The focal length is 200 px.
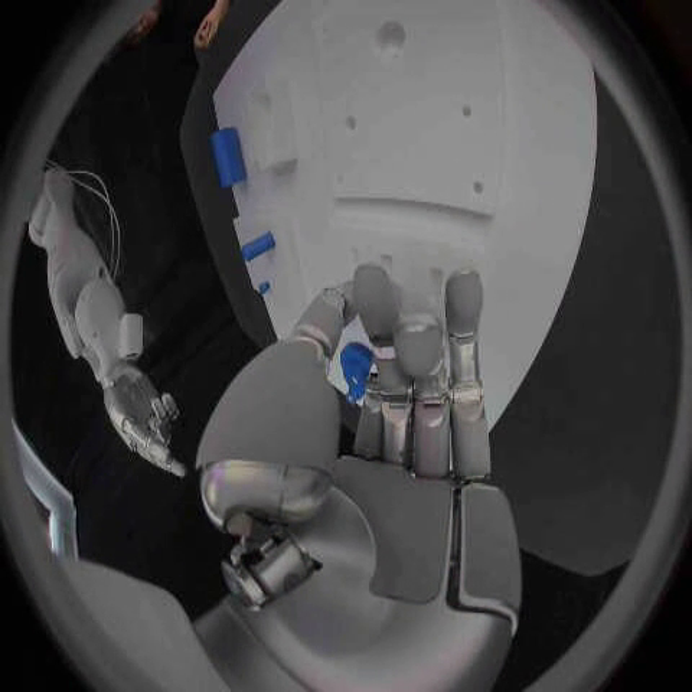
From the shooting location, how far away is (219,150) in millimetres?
155

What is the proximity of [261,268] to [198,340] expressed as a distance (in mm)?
1293

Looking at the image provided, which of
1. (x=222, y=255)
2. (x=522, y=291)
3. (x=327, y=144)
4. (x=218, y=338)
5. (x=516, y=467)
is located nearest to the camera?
(x=522, y=291)

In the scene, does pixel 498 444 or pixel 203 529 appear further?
pixel 203 529

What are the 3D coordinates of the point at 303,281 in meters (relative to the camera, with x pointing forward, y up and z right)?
(0.220, 0.061, -0.053)

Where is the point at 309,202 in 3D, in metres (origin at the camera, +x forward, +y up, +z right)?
(0.157, 0.104, -0.036)

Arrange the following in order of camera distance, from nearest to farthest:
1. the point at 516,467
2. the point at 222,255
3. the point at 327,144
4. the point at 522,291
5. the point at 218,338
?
1. the point at 522,291
2. the point at 327,144
3. the point at 516,467
4. the point at 222,255
5. the point at 218,338

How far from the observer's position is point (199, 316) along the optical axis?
1.080 metres

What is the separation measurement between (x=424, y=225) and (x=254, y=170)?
0.203 m

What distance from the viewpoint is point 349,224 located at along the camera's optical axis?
0.448ft

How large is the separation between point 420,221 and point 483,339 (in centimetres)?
7.6

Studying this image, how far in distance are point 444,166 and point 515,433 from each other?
18.3 centimetres

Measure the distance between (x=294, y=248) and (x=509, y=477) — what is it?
322mm

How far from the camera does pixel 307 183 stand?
0.481 ft

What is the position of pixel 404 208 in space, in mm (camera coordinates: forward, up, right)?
(111, 71, 35)

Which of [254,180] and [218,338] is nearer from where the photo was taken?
[254,180]

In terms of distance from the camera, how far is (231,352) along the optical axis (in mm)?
1078

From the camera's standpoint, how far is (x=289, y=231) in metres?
0.183

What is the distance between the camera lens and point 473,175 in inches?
2.79

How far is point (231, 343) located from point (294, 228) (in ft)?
3.880

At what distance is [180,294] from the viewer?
2.859 ft

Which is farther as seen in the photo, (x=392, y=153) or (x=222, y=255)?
(x=222, y=255)

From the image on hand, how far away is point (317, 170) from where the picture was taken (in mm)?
134
